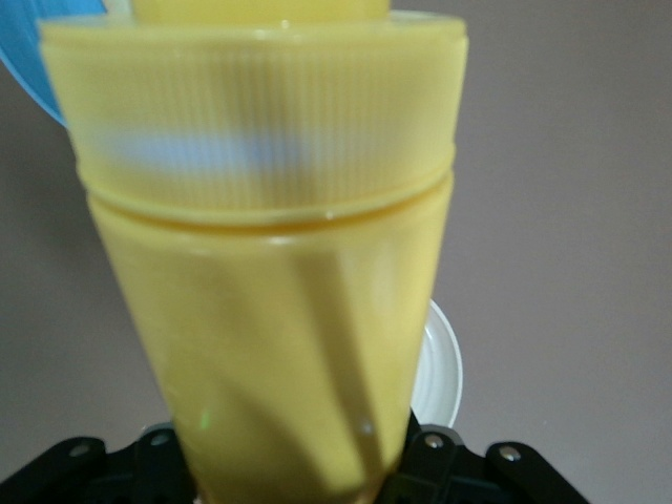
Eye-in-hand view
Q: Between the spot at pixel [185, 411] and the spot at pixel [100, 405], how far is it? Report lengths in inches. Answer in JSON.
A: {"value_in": 9.1}
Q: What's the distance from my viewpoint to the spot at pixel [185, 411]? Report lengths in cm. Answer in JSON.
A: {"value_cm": 9.1}
